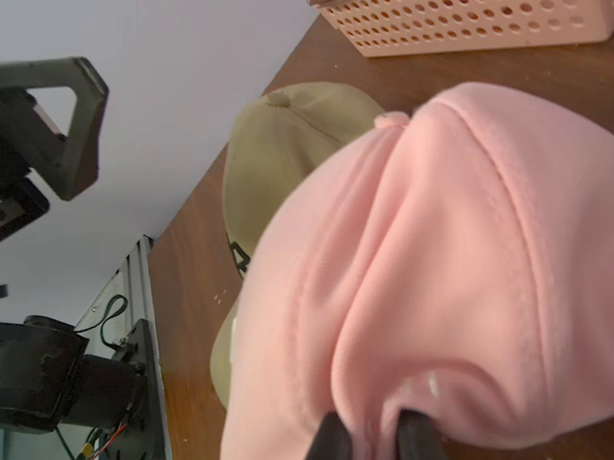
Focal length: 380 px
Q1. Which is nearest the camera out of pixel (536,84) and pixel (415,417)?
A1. pixel (415,417)

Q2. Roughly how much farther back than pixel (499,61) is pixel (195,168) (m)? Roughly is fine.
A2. 0.35

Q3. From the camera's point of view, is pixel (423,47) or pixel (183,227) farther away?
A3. pixel (183,227)

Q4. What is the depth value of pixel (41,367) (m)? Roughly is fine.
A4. 0.37

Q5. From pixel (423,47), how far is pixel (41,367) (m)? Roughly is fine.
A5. 0.44

